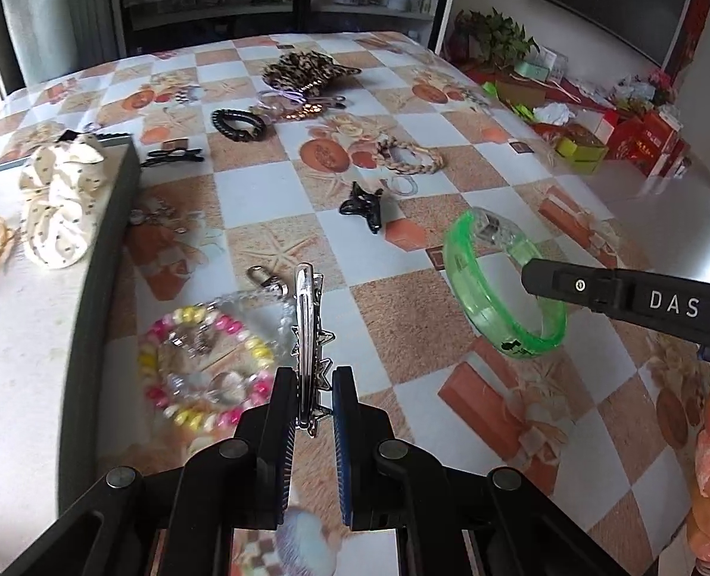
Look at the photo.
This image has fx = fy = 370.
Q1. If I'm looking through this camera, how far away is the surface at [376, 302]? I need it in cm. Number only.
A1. 22

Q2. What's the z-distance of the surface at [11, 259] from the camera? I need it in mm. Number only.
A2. 174

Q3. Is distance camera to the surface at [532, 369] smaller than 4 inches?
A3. Nope

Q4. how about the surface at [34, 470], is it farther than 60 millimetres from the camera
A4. Yep

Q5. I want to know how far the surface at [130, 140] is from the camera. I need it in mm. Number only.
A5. 214

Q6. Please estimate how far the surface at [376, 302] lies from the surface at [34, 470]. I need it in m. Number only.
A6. 0.22

